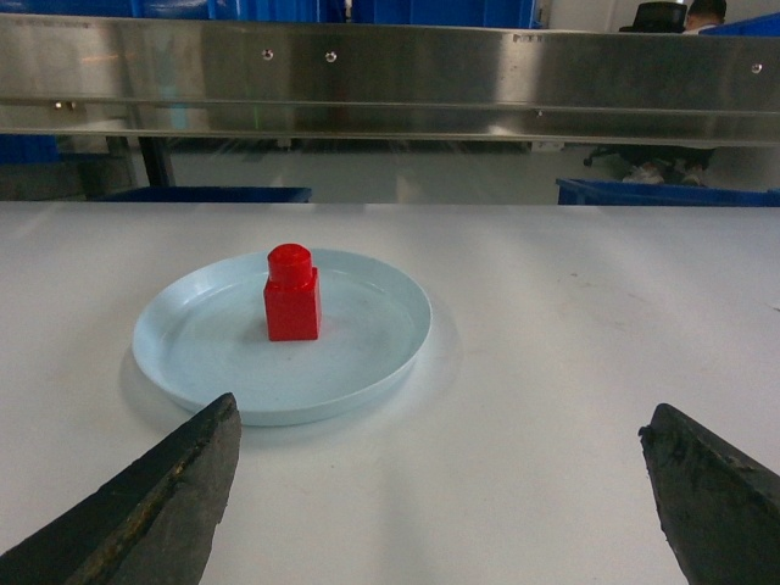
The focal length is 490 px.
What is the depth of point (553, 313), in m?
0.366
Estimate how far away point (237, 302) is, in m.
0.352
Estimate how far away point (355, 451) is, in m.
0.248
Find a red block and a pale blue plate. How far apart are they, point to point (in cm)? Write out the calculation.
Red block: pixel (294, 313), depth ~ 30.4 cm
Pale blue plate: pixel (201, 344), depth ~ 31.1 cm
Offset in the image plane ~ 6.4 cm
Depth offset = 31.1 - 30.4 = 0.7 cm
Total distance = sqrt(offset in the image plane**2 + depth offset**2) = sqrt(6.4**2 + 0.7**2) = 6.4 cm
